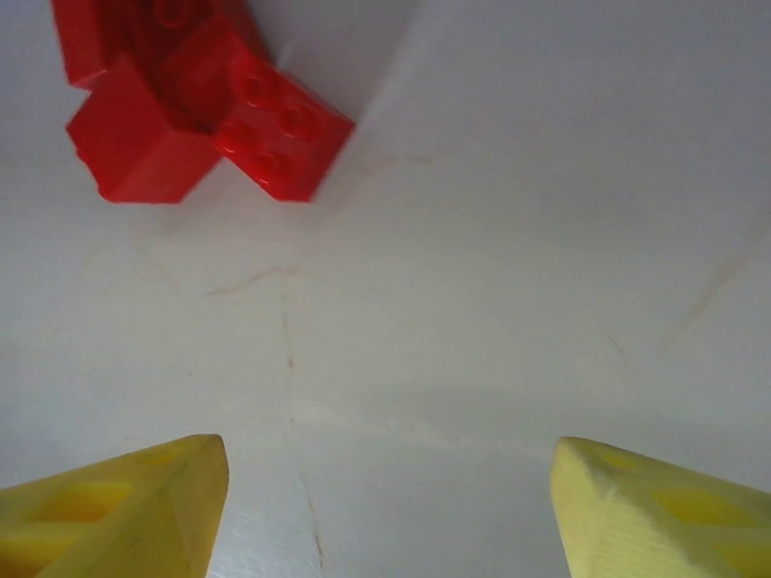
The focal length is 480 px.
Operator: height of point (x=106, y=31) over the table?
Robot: 2.7 cm
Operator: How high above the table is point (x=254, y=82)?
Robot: 2.3 cm
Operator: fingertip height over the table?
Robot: 6.4 cm
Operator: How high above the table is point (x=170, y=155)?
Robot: 2.5 cm
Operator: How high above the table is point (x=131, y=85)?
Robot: 3.1 cm
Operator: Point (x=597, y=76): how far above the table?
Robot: 0.0 cm
